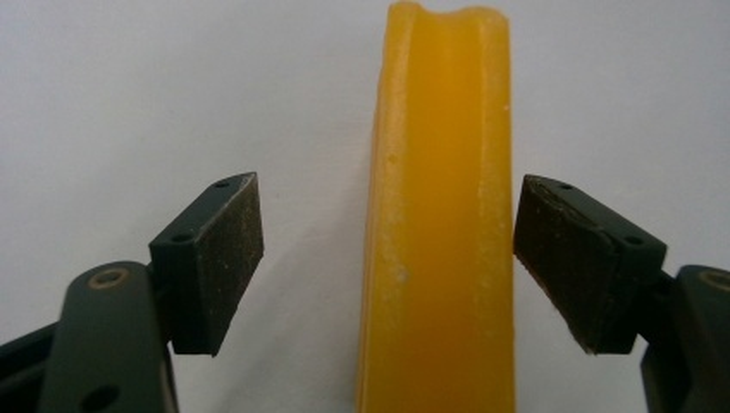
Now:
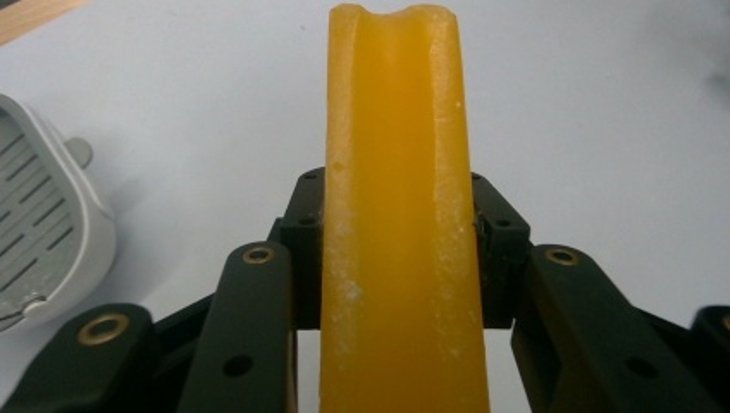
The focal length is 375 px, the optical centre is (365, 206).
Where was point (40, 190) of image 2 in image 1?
out of view
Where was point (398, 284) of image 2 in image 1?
moved
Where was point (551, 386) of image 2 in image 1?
on the gripper
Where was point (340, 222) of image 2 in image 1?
moved
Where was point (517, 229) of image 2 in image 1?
on the gripper
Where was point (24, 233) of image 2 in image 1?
out of view
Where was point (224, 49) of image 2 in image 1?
out of view
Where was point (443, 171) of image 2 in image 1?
moved
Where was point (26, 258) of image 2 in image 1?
out of view
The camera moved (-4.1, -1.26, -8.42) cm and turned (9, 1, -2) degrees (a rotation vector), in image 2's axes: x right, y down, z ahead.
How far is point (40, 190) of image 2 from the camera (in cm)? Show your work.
Same point in image 1: out of view, so can't triangulate
Depth ≈ 19.5 cm
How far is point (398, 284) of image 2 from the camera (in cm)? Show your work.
Same point in image 1: it moved, so can't triangulate
Depth ≈ 7.4 cm
